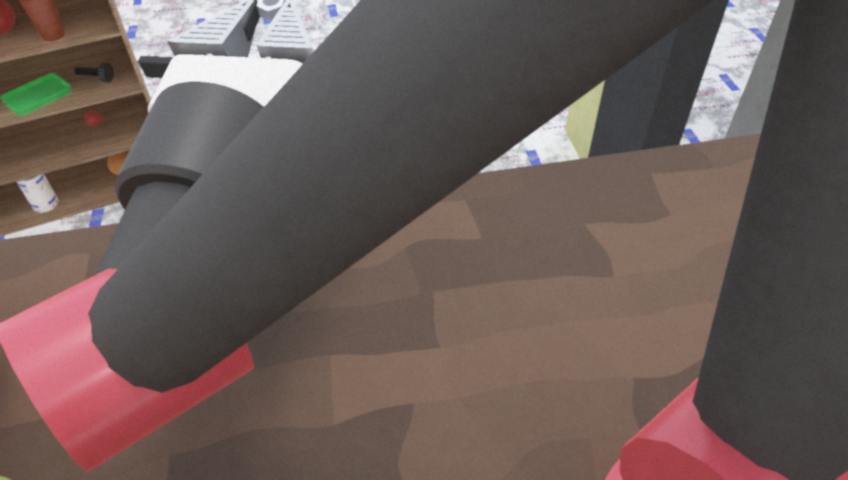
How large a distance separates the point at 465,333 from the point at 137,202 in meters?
0.213

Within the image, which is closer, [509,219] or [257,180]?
[257,180]

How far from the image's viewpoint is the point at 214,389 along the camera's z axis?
289 mm

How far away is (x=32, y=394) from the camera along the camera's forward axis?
243 millimetres

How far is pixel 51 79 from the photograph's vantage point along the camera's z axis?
1711mm

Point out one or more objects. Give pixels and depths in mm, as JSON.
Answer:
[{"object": "nut", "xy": [269, 8], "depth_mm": 405}]

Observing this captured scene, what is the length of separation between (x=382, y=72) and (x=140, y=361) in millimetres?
156

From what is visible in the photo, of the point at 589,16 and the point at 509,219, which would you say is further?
the point at 509,219

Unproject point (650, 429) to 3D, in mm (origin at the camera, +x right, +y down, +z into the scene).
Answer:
(83, 69, 247)

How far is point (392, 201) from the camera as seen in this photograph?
0.176m

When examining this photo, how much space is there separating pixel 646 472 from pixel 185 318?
17.6 cm

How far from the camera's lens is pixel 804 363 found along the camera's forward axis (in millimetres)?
185

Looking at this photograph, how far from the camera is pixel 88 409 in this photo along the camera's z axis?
25.1 cm

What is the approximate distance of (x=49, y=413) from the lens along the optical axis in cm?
24.5

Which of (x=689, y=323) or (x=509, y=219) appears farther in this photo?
(x=509, y=219)

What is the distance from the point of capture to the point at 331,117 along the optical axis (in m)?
0.165

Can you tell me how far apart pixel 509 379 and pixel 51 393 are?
0.813 ft

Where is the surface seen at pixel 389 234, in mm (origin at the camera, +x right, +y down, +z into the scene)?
(-10, -2, 196)
